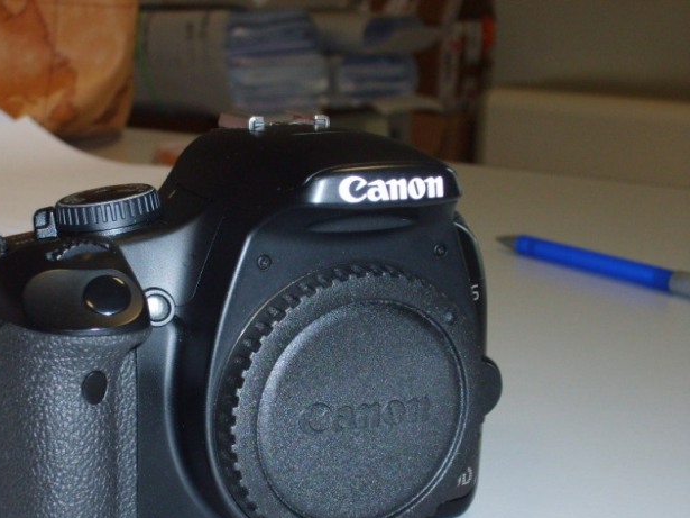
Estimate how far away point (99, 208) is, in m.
0.366
